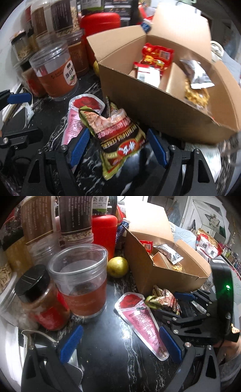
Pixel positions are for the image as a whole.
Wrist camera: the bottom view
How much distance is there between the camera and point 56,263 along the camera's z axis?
104mm

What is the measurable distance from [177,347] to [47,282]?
16.2 centimetres

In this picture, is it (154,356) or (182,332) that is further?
(154,356)

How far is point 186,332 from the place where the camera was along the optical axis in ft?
0.325

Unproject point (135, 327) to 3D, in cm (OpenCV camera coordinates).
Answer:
(2.7, 5.3, 16.3)

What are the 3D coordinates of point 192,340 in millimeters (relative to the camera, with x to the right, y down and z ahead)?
(102, 59, 89)

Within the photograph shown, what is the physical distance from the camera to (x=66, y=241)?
112 millimetres

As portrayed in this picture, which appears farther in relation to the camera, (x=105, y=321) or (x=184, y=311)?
(x=184, y=311)

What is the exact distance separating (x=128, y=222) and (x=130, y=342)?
0.363 m

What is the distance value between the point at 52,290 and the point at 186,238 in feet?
3.075

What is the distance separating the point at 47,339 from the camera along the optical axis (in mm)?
123

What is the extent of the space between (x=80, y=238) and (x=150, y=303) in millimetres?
165

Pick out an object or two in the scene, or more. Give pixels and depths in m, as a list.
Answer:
- table (108, 346): 0.142 m
- pink pouch (143, 324): 0.164 m

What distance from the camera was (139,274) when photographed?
0.205m

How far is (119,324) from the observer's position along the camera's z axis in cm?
17.0

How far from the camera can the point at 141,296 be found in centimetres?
20.7

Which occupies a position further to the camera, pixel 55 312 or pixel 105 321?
pixel 105 321

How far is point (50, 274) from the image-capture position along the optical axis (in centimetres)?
8.5
